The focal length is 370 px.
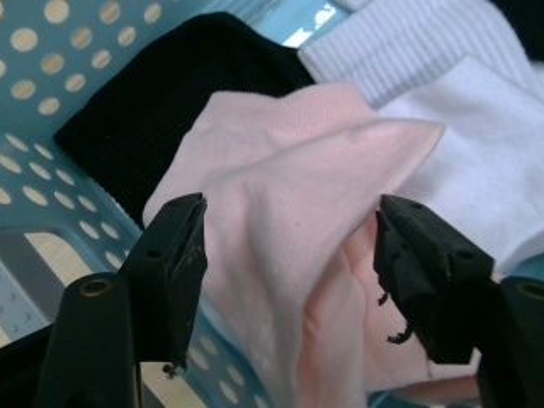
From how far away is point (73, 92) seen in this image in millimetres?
158

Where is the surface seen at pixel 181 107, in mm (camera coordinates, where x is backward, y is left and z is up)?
(-167, 42, 44)

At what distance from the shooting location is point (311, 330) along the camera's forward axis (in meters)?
0.12

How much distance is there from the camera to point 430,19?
15.1cm

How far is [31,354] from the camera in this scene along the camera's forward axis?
0.201ft

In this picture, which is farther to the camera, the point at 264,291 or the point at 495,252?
the point at 495,252

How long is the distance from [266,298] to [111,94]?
118 mm

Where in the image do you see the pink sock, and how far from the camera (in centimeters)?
(298, 196), 11.5 centimeters

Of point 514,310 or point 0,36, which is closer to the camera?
point 514,310

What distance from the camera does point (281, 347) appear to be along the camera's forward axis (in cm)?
11.3

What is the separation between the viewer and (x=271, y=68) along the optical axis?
15.8 cm

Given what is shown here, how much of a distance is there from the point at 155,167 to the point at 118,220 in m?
0.03

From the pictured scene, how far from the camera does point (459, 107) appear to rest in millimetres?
136

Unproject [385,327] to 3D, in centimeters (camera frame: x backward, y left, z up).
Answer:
(-12.3, -3.7, -4.1)

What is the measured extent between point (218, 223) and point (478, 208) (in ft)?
0.33

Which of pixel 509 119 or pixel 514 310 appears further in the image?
pixel 509 119

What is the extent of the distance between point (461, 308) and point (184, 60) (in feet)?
0.48

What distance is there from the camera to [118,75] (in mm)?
165
